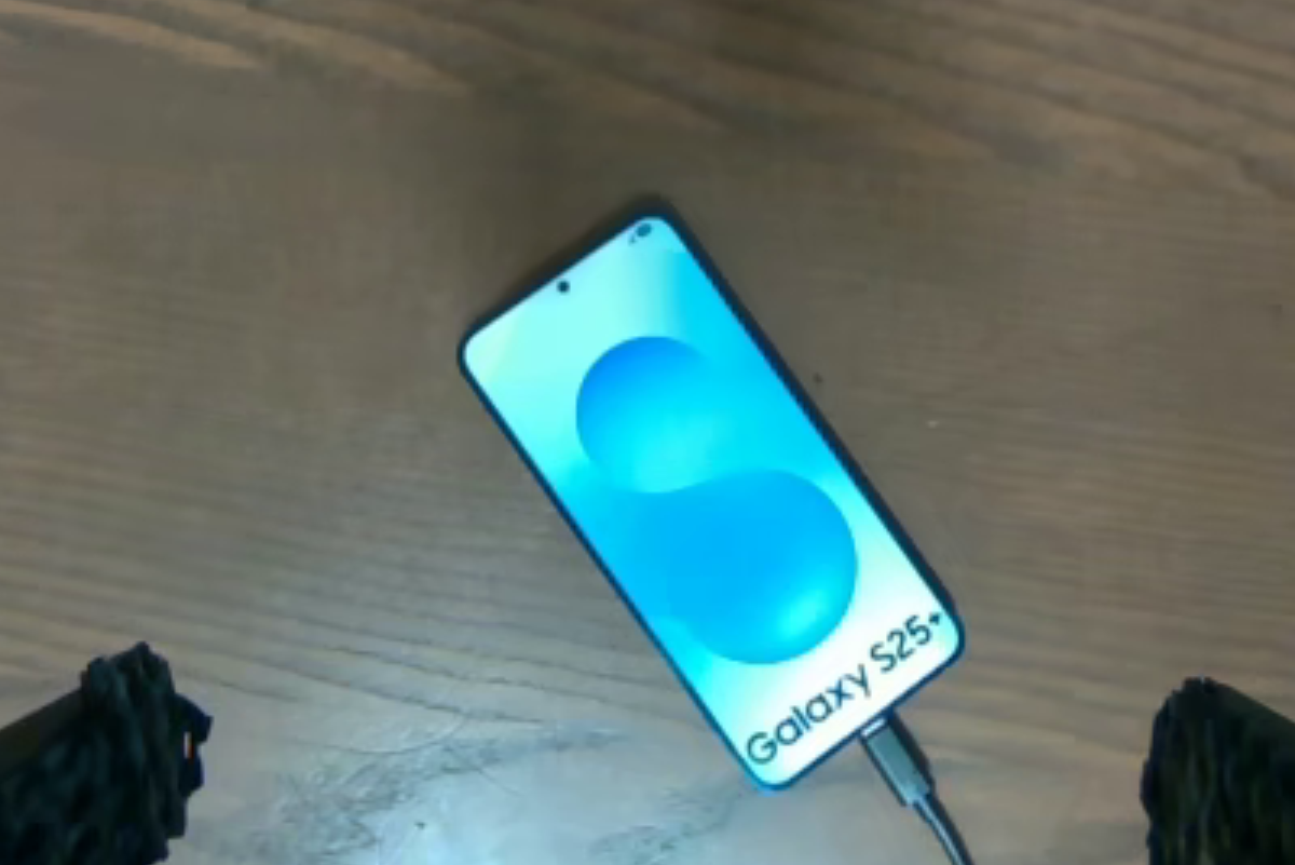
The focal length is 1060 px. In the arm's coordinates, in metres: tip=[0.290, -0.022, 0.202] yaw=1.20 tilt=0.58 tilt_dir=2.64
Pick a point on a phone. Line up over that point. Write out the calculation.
Phone: at (700, 477)
Where the gripper would land: (603, 576)
Error right in the image ≈ 0.027 m
Error up in the image ≈ 0.029 m
Image right, in the arm's axes = (cos(yaw), sin(yaw)) = (cos(1.20), sin(1.20)) = (0.362, 0.932)
Image up, in the arm's axes = (-sin(yaw), cos(yaw)) = (-0.932, 0.362)
Move = error right × image right + error up × image up = 0.027 × (0.362, 0.932) + 0.029 × (-0.932, 0.362) = (-0.017, 0.036) m
Goal = tip + move = (0.290, -0.022) + (-0.017, 0.036) = (0.273, 0.014) m
Length of the move = √((-0.017)² + 0.036²) = 0.040 m
Lined up before the move (within 0.02 m)? 0.040 ≥ 0.02, so no
